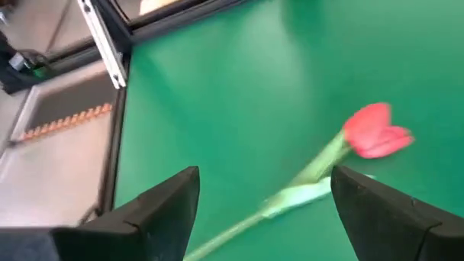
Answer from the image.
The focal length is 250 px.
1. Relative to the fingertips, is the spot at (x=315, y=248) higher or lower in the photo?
The spot at (x=315, y=248) is lower in the photo.
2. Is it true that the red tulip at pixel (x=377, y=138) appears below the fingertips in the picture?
No.
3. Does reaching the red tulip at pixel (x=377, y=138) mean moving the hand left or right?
Right, as far as I can tell.
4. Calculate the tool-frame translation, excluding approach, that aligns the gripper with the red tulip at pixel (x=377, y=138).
Move the gripper 109 mm to the right and 23 mm down.
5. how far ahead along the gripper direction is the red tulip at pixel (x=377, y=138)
Estimated 108 mm.
